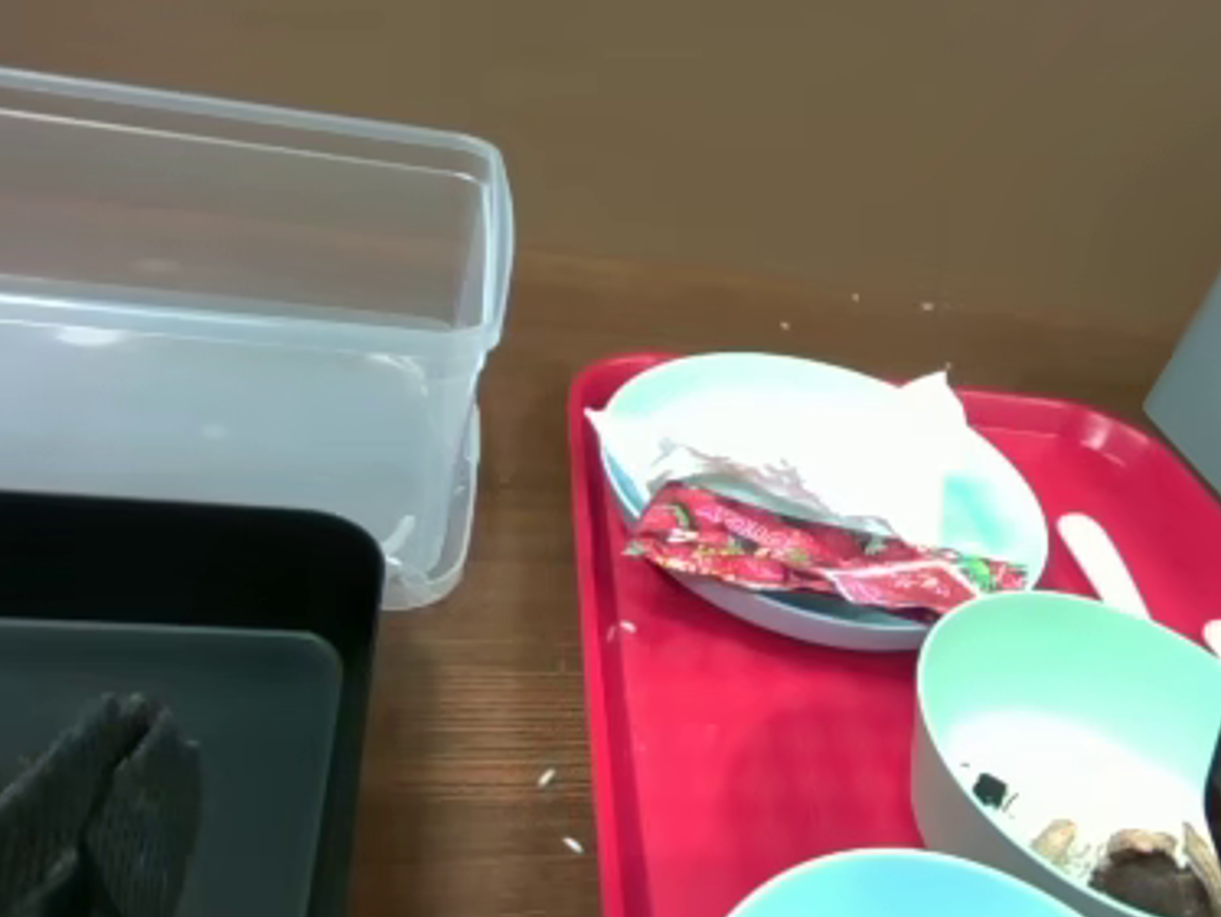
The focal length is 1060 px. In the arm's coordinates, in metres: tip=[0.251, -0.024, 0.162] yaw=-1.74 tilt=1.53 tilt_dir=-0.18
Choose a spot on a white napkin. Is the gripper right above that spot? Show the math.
White napkin: pixel (892, 432)
Going straight down, the gripper lands: below the image
Offset right in the image ≈ 0.122 m
Offset up in the image ≈ 0.348 m
Image right, in the arm's axes = (cos(yaw), sin(yaw)) = (cos(-1.74), sin(-1.74)) = (-0.168, -0.986)
Image up, in the arm's axes = (-sin(yaw), cos(yaw)) = (0.986, -0.168)
Move = offset right × image right + offset up × image up = 0.122 × (-0.168, -0.986) + 0.348 × (0.986, -0.168) = (0.323, -0.179) m
Goal = tip + move = (0.251, -0.024) + (0.323, -0.179) = (0.574, -0.203) m
Distance to move = √(0.323² + (-0.179)²) = 0.369 m
Lined up (within 0.02 m)? 0.369 ≥ 0.02, so no
